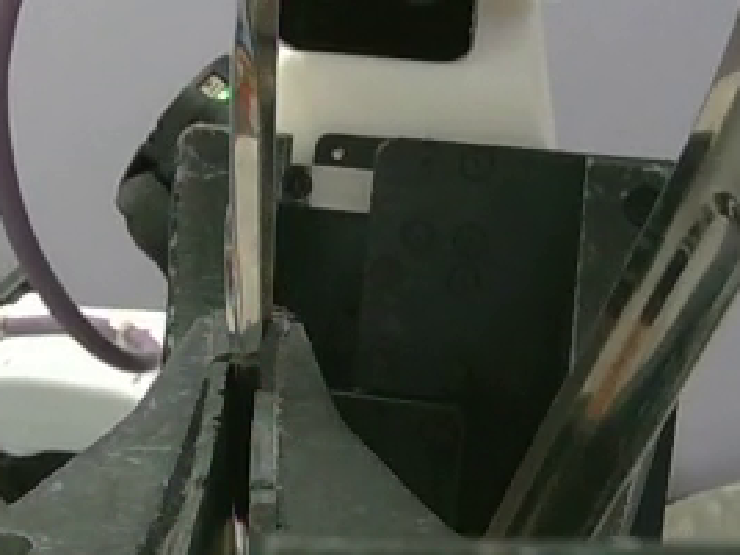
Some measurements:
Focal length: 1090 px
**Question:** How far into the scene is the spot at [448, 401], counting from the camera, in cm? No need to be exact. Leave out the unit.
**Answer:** 21

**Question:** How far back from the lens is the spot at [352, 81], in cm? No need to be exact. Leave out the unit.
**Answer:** 23

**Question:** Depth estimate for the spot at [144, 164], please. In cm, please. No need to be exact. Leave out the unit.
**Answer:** 29

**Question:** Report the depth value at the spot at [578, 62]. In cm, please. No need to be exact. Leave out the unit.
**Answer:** 68

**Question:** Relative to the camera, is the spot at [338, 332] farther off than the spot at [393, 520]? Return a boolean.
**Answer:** true

